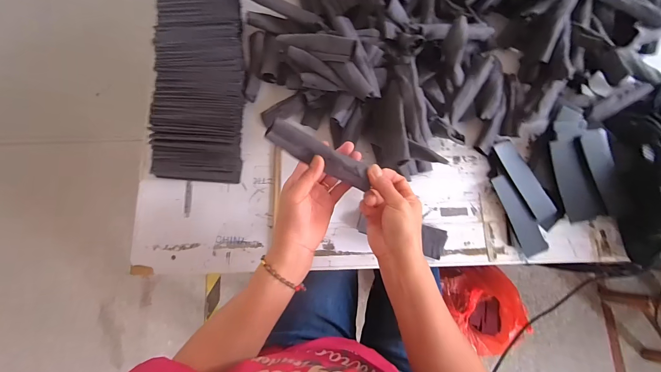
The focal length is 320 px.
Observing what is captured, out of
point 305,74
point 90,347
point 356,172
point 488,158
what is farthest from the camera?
point 90,347

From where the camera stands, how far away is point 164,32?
58.8 cm

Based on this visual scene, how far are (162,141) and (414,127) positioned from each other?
1.459 ft

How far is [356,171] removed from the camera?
1.345ft

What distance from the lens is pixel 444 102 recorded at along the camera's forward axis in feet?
1.939

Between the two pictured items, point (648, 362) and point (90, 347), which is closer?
point (648, 362)

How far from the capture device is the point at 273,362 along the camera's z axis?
34.4 cm

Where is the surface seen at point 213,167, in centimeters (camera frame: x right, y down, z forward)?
(-21.4, -3.4, 57.9)

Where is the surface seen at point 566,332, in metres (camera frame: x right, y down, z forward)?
(0.943, 0.584, 1.266)

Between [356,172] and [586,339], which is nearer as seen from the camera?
[356,172]

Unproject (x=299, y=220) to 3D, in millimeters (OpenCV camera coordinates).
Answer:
(-38, 42, 388)

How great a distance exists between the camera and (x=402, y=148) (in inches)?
19.93

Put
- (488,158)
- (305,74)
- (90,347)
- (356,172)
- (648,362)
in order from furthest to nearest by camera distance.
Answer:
1. (90,347)
2. (648,362)
3. (488,158)
4. (305,74)
5. (356,172)

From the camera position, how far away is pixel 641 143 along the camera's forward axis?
0.568m

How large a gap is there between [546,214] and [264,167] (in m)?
0.519

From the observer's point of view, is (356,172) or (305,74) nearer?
(356,172)

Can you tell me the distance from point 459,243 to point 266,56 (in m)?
0.495

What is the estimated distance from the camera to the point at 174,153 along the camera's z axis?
57.0 cm

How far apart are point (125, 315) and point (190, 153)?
1.025 meters

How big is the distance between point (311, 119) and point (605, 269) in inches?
24.66

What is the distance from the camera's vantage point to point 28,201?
5.090 ft

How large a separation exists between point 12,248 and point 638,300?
272.4 centimetres

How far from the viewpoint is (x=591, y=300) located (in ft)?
4.247
